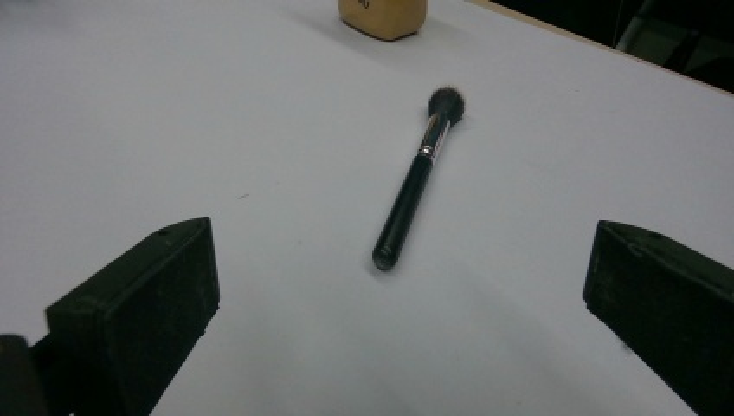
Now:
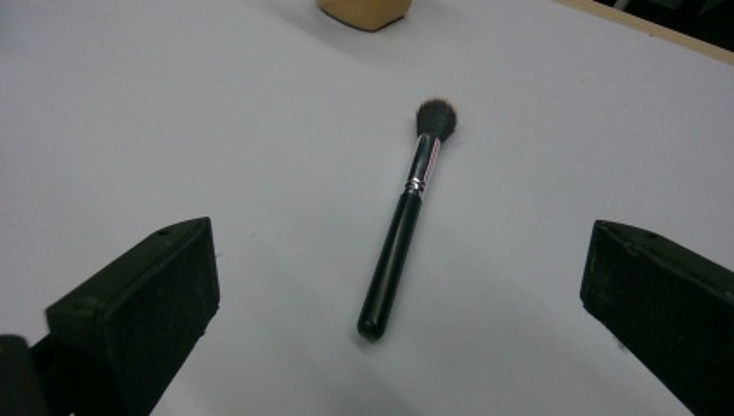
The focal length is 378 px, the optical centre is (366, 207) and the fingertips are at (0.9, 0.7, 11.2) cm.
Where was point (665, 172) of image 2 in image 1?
[660, 173]
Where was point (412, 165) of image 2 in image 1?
[424, 139]
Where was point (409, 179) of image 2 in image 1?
[421, 146]
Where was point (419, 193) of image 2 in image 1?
[430, 157]
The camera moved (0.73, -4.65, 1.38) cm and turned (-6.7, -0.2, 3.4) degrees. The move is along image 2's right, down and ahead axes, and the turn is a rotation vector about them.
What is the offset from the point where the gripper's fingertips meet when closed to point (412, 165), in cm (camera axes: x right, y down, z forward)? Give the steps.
Match in image 1: (424, 139)
Lens distortion: small
Without the rotation = (424, 139) rotated by (6.7, 0.2, -3.4) degrees = (421, 89)
Disparity in y = 89 − 165 = -76 px
Pixels from centre = 89 − 207 = -118 px
Depth = (focal length × move down − pixels from centre × move ahead) / disparity = (378 × (-4.65) − (-118) × 1.38) / (-76) = (-1757.7 − (-162.84)) / (-76) = -1594.86 / (-76) = 21.0 cm
Right of the camera = (x − centre x) × depth / focal length = (412 − 366) × 21.0 / 378 = 2.6 cm
Down from the camera = (y − centre y) × depth / focal length = (165 − 207) × 21.0 / 378 = -2.3 cm
From the fingertips = (right, down, depth) − fingertips = (2.6, -2.3, 21.0) − (0.9, 0.7, 11.2) = (1.7, -3.0, 9.8) cm
Between the fingers? no
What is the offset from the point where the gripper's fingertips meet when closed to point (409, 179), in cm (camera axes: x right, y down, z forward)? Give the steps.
Match in image 1: (421, 146)
Lens distortion: small
Without the rotation = (421, 146) rotated by (6.7, 0.2, -3.4) degrees = (419, 96)
Disparity in y = 96 − 179 = -83 px
Pixels from centre = 96 − 207 = -111 px
Depth = (focal length × move down − pixels from centre × move ahead) / disparity = (378 × (-4.65) − (-111) × 1.38) / (-83) = (-1757.7 − (-153.18)) / (-83) = -1604.52 / (-83) = 19.3 cm
Right of the camera = (x − centre x) × depth / focal length = (409 − 366) × 19.3 / 378 = 2.2 cm
Down from the camera = (y − centre y) × depth / focal length = (179 − 207) × 19.3 / 378 = -1.4 cm
From the fingertips = (right, down, depth) − fingertips = (2.2, -1.4, 19.3) − (0.9, 0.7, 11.2) = (1.3, -2.1, 8.1) cm
Between the fingers? no
